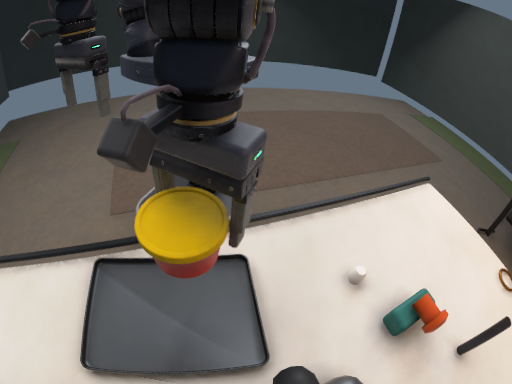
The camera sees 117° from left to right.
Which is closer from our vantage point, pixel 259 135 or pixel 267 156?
pixel 259 135

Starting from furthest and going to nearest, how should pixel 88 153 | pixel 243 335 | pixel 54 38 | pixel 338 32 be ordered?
pixel 338 32, pixel 54 38, pixel 88 153, pixel 243 335

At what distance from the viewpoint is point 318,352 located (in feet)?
1.069

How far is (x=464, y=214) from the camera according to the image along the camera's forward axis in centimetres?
193.0

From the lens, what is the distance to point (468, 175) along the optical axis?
2.639 metres

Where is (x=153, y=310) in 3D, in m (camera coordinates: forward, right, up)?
(0.341, -0.161, -0.186)

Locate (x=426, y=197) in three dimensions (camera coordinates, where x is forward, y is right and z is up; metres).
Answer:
(0.685, 0.552, -0.018)

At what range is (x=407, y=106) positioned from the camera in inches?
182.10

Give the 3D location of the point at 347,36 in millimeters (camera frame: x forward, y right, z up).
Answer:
(5534, 2453, 4169)

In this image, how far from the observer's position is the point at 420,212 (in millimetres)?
621

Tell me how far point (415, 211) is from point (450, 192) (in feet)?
7.568

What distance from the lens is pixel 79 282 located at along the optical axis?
34.6 centimetres

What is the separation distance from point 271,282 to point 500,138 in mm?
6064

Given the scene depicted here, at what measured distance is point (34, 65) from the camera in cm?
322.3

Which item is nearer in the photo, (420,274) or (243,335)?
(243,335)

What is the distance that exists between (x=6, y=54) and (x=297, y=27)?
6.563 m

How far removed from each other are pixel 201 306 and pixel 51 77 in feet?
19.126

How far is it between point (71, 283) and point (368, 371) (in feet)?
1.711

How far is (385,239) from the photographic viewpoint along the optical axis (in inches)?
20.72

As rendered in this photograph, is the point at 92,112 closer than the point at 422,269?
No

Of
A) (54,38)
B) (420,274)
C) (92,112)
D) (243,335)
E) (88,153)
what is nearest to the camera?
(243,335)

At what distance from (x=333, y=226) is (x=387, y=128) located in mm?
3313

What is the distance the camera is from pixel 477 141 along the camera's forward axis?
3970mm
